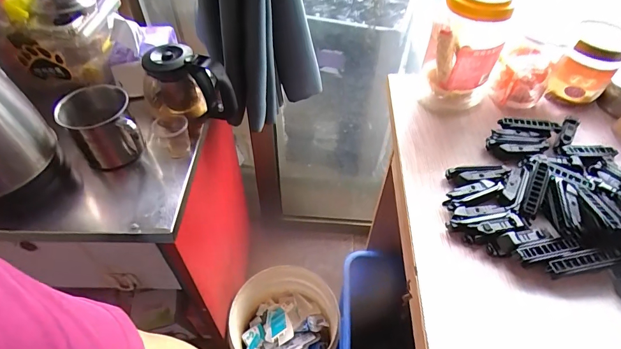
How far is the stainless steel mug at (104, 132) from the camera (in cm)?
56.7
